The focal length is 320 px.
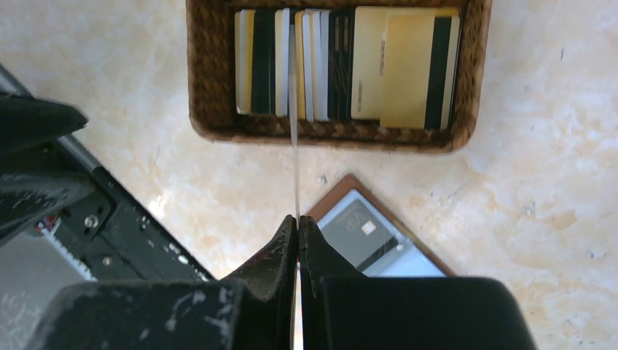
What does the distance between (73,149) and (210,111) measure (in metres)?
0.23

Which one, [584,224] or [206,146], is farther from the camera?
[206,146]

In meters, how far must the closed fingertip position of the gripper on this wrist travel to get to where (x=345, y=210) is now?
0.14

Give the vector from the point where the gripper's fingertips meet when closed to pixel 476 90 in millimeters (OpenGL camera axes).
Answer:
(99, 69, -29)

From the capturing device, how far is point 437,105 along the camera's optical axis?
24.9cm

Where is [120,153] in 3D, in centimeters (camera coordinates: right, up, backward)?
(-20.8, 2.6, -34.5)

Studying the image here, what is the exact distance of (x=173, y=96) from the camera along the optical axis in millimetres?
315

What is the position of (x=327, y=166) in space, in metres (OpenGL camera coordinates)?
(0.017, 0.010, -0.288)

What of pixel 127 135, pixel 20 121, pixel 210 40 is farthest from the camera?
pixel 127 135

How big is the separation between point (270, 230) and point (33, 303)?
0.36 metres

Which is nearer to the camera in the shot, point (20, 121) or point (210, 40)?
point (20, 121)

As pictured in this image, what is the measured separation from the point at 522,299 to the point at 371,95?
215 millimetres

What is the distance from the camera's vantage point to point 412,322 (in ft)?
0.10

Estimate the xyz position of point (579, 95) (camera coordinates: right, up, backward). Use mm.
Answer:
(199, 60, -229)

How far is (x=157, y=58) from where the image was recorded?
31.1 centimetres

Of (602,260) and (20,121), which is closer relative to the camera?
(20,121)

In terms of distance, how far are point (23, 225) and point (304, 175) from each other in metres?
0.20

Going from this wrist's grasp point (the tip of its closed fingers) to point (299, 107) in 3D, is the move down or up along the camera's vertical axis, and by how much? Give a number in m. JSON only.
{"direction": "up", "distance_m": 0.079}

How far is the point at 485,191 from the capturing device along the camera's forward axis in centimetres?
25.7

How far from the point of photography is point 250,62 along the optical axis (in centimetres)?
26.9

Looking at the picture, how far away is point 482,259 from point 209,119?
9.99 inches

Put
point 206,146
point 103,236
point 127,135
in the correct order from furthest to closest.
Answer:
point 103,236
point 127,135
point 206,146

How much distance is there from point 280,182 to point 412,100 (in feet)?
0.45

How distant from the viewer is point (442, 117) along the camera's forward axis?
25.1 centimetres

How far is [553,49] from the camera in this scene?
0.23 metres

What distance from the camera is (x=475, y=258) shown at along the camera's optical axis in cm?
26.9

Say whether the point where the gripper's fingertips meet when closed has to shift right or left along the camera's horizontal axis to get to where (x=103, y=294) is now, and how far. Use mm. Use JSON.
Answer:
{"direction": "left", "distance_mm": 18}
